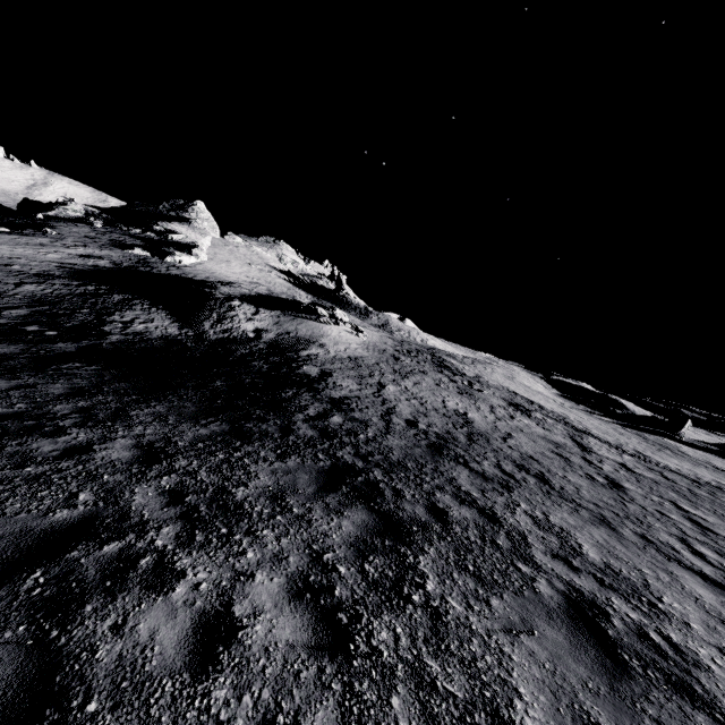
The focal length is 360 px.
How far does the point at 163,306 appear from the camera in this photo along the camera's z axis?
75.8 ft

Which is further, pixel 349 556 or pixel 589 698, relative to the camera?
pixel 349 556

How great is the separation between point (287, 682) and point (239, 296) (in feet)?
96.9

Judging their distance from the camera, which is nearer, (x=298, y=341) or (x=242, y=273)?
(x=298, y=341)

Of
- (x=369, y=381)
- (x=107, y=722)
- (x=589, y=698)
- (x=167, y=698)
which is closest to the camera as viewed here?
(x=107, y=722)

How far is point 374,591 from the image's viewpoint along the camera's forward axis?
3971 millimetres

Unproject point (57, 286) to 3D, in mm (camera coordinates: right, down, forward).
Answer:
(-18081, -4529, 21469)

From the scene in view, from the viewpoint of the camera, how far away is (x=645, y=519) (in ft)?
28.6

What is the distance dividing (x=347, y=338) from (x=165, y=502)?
78.4 ft

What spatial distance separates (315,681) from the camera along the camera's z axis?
2.82 m

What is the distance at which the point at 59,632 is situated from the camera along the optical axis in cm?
272

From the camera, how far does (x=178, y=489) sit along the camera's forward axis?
5.09 meters

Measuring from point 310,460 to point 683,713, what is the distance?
5769 mm

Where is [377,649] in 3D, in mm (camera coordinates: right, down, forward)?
(137, 2567, 3240)

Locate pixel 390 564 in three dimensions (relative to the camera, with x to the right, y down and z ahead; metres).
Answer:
(0.35, 2.53, 4.53)

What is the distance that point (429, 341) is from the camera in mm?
62688

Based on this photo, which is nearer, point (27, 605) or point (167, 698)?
point (167, 698)

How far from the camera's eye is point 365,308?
62.6 metres

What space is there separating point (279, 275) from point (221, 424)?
61795 millimetres

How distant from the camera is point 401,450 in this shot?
30.5ft

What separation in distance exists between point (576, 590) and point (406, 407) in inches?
395

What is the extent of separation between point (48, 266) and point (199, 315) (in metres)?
13.0

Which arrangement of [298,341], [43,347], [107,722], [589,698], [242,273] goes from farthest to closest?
[242,273] → [298,341] → [43,347] → [589,698] → [107,722]
